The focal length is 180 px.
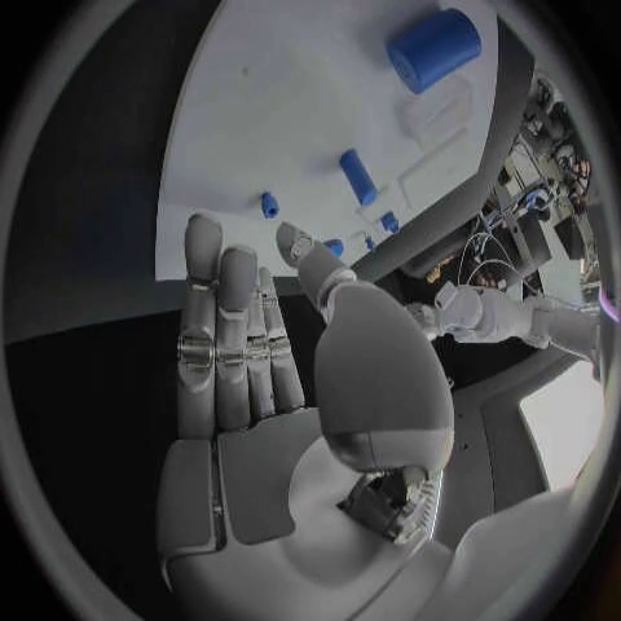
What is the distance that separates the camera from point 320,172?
0.142 metres

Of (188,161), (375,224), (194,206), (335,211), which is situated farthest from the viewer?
(375,224)

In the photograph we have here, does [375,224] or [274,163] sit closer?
[274,163]

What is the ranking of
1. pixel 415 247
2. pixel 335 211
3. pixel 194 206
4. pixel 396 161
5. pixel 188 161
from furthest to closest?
1. pixel 415 247
2. pixel 335 211
3. pixel 396 161
4. pixel 194 206
5. pixel 188 161

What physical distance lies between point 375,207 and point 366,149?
0.102 meters

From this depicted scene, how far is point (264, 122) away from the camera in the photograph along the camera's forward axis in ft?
0.277

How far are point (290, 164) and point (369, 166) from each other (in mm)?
91

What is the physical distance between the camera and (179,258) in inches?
6.21

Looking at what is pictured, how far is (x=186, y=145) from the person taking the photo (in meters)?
0.073

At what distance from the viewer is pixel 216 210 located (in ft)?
0.425

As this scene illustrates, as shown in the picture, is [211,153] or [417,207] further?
[417,207]

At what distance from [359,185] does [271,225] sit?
0.337ft

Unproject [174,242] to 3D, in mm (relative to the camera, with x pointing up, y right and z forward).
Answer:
(53, -129, 136)

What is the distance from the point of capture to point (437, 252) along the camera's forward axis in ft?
3.858

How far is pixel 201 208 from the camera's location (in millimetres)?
119

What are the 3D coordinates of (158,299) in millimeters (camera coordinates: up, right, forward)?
(13, -232, 214)

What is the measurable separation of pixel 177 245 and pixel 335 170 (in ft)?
0.551

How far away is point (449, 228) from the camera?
1.551 feet

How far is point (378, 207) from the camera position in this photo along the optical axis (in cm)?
22.8

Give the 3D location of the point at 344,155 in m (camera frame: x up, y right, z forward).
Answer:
(0.106, 0.034, 0.125)

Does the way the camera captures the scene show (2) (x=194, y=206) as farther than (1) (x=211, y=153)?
Yes

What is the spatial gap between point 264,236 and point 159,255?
0.395 feet

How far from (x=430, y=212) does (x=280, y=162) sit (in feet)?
1.262
